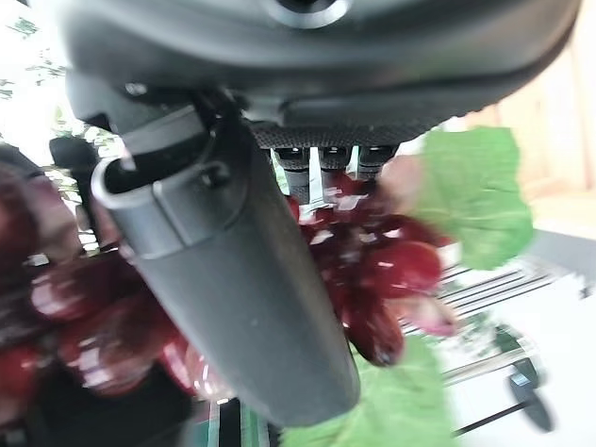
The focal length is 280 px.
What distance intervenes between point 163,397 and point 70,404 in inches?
1.59

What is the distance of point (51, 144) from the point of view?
19.1 cm

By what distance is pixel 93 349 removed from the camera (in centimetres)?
12.2

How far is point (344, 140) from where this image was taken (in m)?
0.085

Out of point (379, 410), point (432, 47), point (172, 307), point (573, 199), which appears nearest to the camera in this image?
point (432, 47)

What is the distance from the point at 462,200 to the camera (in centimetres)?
18.1

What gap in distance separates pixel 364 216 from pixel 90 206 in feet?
0.555

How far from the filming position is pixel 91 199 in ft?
0.594

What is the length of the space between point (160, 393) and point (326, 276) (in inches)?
4.22

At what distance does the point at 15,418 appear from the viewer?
0.372 ft

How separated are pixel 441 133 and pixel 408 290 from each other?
0.114m

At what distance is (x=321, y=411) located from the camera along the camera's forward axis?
9.2 cm

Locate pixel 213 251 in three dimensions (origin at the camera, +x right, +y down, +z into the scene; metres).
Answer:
(-0.019, 0.006, 0.064)

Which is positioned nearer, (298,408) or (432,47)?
(432,47)

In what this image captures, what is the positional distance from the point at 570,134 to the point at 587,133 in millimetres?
24

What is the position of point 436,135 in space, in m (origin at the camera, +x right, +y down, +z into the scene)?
(0.090, -0.058, 0.188)

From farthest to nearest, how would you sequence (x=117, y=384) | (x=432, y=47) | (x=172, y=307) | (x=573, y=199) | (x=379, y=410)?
1. (x=573, y=199)
2. (x=379, y=410)
3. (x=117, y=384)
4. (x=172, y=307)
5. (x=432, y=47)

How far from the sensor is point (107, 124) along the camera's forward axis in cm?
6.5

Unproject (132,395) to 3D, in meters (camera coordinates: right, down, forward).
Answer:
(-0.084, 0.087, 0.141)

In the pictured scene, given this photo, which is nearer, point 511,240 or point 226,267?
point 226,267

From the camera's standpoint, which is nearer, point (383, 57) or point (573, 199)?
point (383, 57)

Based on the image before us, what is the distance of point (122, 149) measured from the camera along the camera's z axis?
0.068m

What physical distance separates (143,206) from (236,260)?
0.074 ft
